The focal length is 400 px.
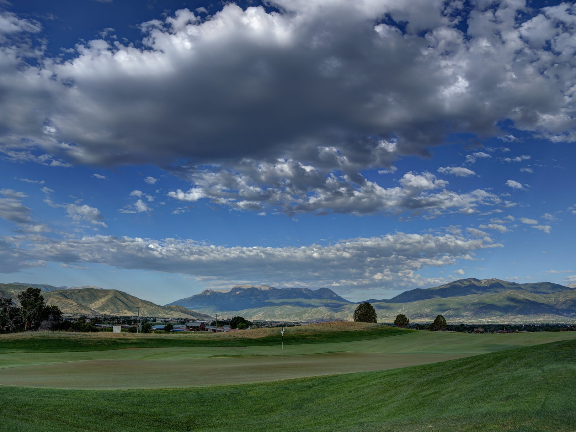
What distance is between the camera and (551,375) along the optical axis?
18.0 meters

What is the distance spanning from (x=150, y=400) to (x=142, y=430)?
6.80m

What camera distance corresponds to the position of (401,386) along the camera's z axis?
80.3ft

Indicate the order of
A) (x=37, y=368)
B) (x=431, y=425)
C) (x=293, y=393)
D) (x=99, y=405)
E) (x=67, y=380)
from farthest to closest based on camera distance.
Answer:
(x=37, y=368), (x=67, y=380), (x=293, y=393), (x=99, y=405), (x=431, y=425)

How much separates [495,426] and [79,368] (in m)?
43.8

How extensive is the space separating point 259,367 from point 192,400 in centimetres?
2359

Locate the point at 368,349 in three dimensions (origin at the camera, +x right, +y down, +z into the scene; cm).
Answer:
(1578, 2626, 7951)

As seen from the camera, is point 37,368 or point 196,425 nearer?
point 196,425

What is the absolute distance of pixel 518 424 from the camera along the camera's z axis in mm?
13413

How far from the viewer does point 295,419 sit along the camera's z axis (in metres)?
21.2

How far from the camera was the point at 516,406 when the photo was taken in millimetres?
15333

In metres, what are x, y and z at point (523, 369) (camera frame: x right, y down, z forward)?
(11.74, 7.70, 20.43)

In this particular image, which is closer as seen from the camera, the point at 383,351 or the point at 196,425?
the point at 196,425

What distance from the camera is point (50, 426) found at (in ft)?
54.2

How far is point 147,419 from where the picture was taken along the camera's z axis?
798 inches

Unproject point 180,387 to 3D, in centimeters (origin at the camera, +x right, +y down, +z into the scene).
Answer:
(-837, 1330, 3113)

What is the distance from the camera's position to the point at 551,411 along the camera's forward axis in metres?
14.0

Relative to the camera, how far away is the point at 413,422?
53.4 feet

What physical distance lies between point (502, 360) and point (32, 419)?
24562 millimetres

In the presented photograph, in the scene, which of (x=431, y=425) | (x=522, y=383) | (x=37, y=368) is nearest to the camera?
(x=431, y=425)

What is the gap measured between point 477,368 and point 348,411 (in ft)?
27.4

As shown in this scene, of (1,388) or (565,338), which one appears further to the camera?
(565,338)

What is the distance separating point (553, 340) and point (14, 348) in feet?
308
